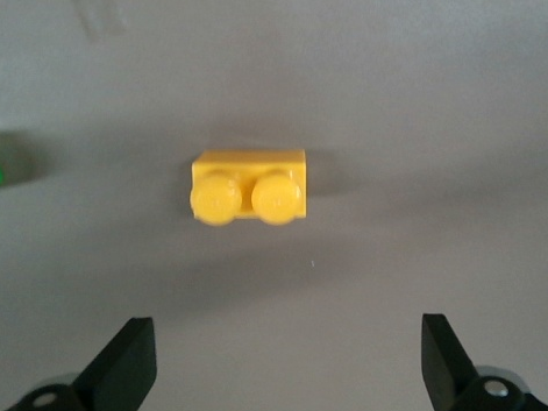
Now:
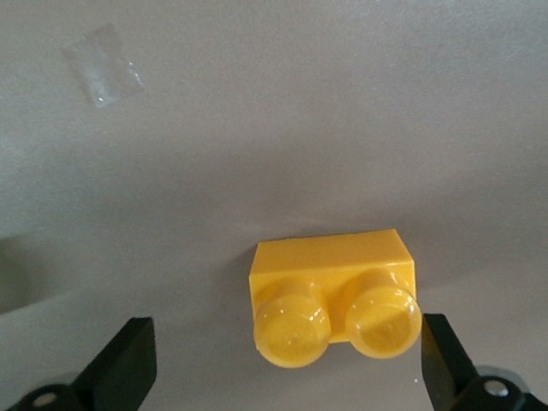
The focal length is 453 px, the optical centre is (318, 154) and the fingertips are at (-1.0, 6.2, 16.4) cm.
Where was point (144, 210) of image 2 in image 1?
[124, 118]
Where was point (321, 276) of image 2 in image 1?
[242, 170]
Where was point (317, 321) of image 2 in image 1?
[233, 193]
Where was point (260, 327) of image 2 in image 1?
[195, 192]
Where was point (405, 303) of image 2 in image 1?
[294, 189]
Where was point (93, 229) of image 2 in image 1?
[85, 129]
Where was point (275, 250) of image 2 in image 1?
[214, 154]
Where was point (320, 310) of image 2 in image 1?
[236, 187]
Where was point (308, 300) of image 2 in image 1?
[230, 181]
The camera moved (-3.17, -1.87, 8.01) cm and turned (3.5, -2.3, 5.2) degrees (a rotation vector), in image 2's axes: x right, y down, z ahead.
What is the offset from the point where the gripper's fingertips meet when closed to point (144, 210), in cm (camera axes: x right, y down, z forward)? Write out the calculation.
Match in image 1: (124, 118)
Lens distortion: small
Without the rotation = (124, 118) rotated by (-3.5, 2.3, -5.2) degrees = (144, 163)
Parallax in y = 163 - 210 = -47 px
Pixels from centre = 163 - 154 = 9 px
Depth = (focal length × move down - pixels from centre × move ahead) / parallax = (453 × (-1.87) - 9 × 8.01) / (-47) = (-847.11 - 72.09) / (-47) = -919.2 / (-47) = 19.6 cm
Right of the camera = (x - centre x) × depth / focal length = (144 - 318) × 19.6 / 453 = -7.5 cm
Down from the camera = (y - centre y) × depth / focal length = (210 - 154) × 19.6 / 453 = 2.4 cm
Offset = (right, down, depth) - fingertips = (-7.5, 2.4, 19.6) - (-1.0, 6.2, 16.4) = (-6.5, -3.8, 3.2) cm
Would the fingertips close on that exact spot? no
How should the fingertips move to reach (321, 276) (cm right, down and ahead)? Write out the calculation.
Match in image 1: (242, 170)
Lens distortion: small
Without the rotation = (242, 170) rotated by (-3.5, 2.3, -5.2) degrees = (263, 204)
Parallax in y = 204 - 276 = -72 px
Pixels from centre = 204 - 154 = 50 px
Depth = (focal length × move down - pixels from centre × move ahead) / parallax = (453 × (-1.87) - 50 × 8.01) / (-72) = (-847.11 - 400.5) / (-72) = -1247.61 / (-72) = 17.3 cm
Right of the camera = (x - centre x) × depth / focal length = (321 - 318) × 17.3 / 453 = 0.1 cm
Down from the camera = (y - centre y) × depth / focal length = (276 - 154) × 17.3 / 453 = 4.7 cm
Offset = (right, down, depth) - fingertips = (0.1, 4.7, 17.3) - (-1.0, 6.2, 16.4) = (1.1, -1.5, 0.9) cm
Would the fingertips close on that exact spot? maybe
